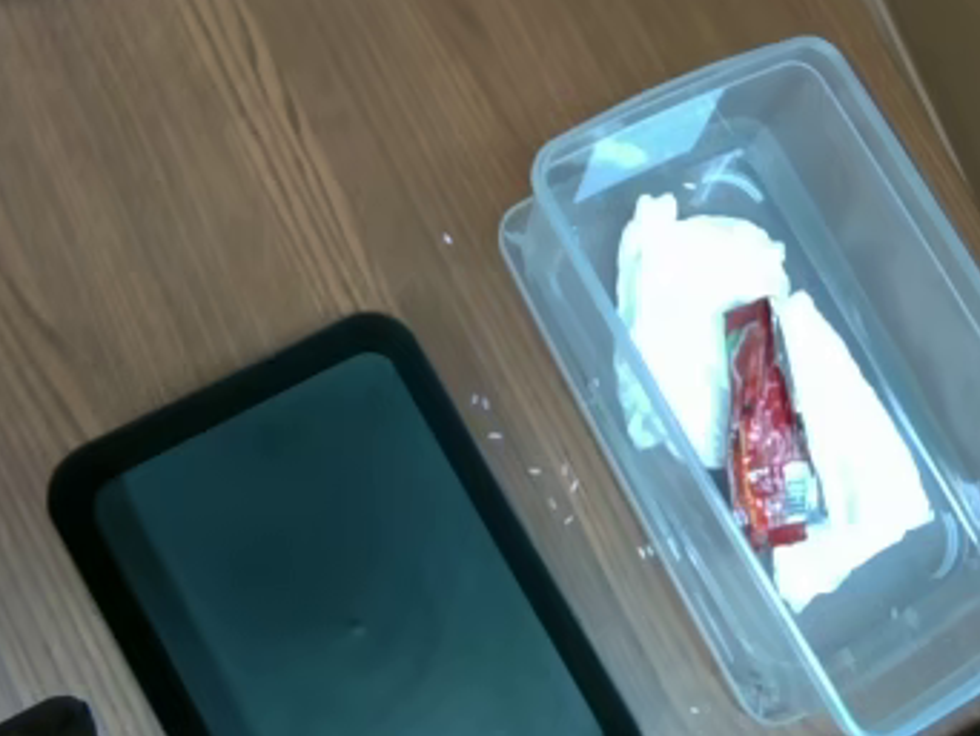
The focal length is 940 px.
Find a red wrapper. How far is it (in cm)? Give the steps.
Position in the image: (775, 494)
Edges: (728, 314), (788, 541)
Apparent span = sqrt((788 - 728)^2 + (541 - 314)^2) = 235 px
True span ≈ 12.8 cm
Distance from the camera = focal length * true span / apparent span = 940 * 12.8 / 235 = 51.2 cm
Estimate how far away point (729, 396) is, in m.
0.506
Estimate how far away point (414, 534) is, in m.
0.481
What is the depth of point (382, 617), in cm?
46.9
